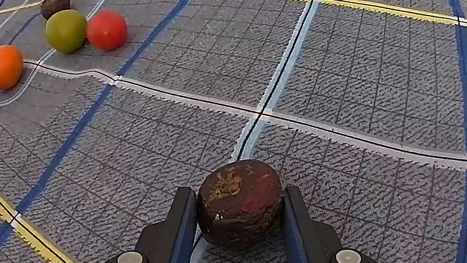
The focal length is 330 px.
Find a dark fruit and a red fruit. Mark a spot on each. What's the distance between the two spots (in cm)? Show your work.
Dark fruit: at (240, 195), depth ≈ 10.8 cm
Red fruit: at (107, 26), depth ≈ 21.9 cm
Offset in the image plane ≈ 13.1 cm
Depth offset = 21.9 - 10.8 = 11.1 cm
Straight-line distance = √(offset in the image plane² + depth offset²) = √(13.1² + 11.1²) = 17.2 cm
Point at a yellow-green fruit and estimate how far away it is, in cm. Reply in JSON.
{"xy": [66, 26], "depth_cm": 23.1}
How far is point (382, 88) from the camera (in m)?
0.16
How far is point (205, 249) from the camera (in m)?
0.12
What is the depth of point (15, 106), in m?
0.22
